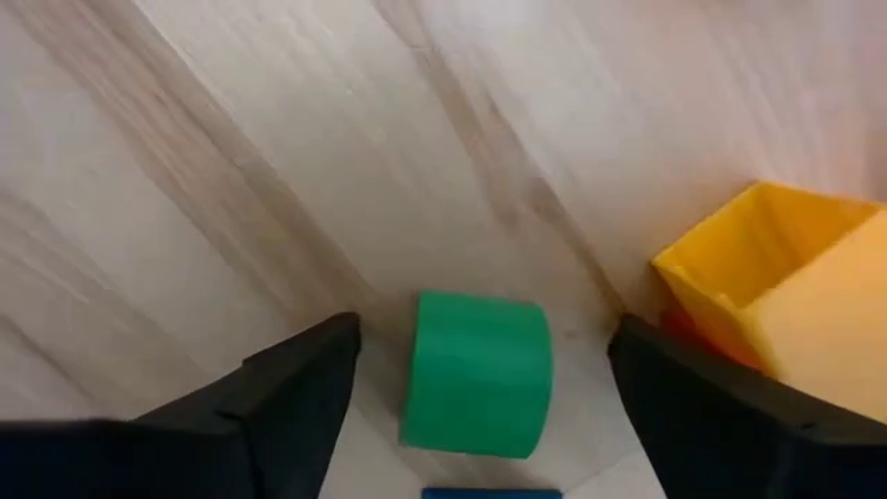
[request] what depth is the green block at
Use m. Reply in plain English.
[reply] Maybe 0.089 meters.
[request] Would a ruler show the green block as wider than 0.01 meters? True or false?
[reply] true
